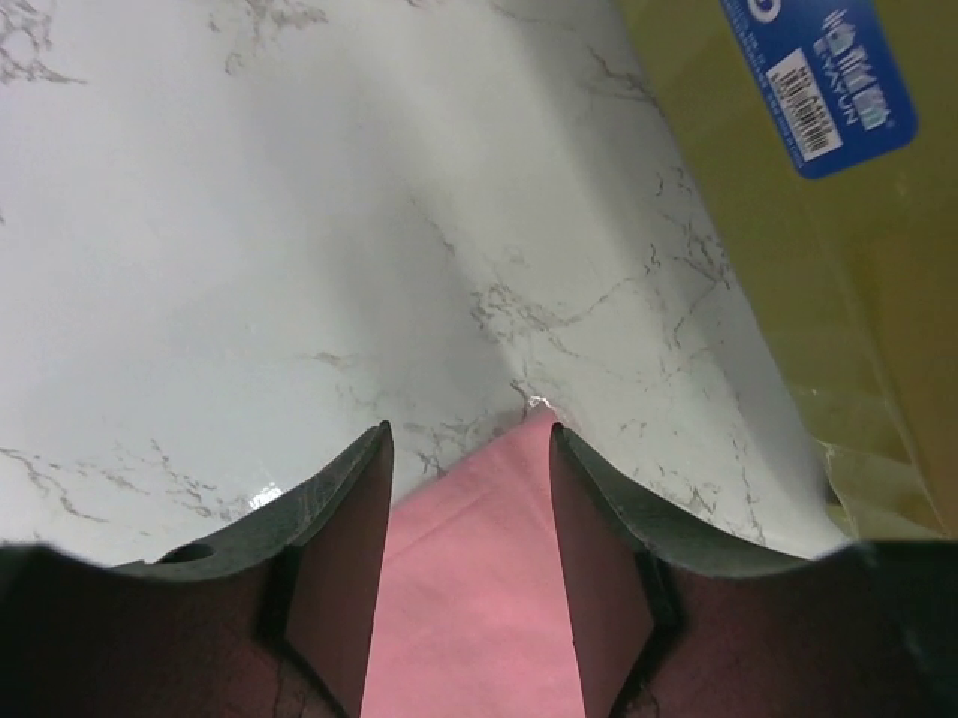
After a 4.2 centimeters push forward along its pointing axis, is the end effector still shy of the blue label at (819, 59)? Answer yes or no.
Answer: no
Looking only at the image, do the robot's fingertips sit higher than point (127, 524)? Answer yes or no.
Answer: yes
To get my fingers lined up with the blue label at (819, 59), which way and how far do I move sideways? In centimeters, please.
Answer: 5.9 centimeters to the right
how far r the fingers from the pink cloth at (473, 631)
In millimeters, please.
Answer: 77 millimeters
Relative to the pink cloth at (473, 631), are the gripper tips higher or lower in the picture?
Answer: higher
